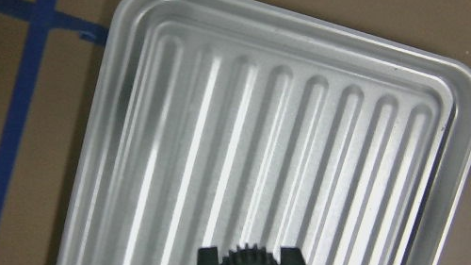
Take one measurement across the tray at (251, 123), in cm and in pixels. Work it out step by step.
Actual size: about 19.9 cm
Edge pixels: (82, 154), (443, 239)
Size in the image = sqrt((443 - 82)^2 + (239 - 154)^2) = 371 px
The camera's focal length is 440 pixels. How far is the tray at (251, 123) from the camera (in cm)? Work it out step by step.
Distance from the camera = focal length * actual size / size in the image = 440 * 19.9 / 371 = 23.6 cm
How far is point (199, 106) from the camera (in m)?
0.227
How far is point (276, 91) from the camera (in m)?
0.229
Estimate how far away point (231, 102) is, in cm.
22.8
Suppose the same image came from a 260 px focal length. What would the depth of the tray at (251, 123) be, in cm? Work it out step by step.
Distance from the camera = focal length * actual size / size in the image = 260 * 19.9 / 371 = 13.9 cm
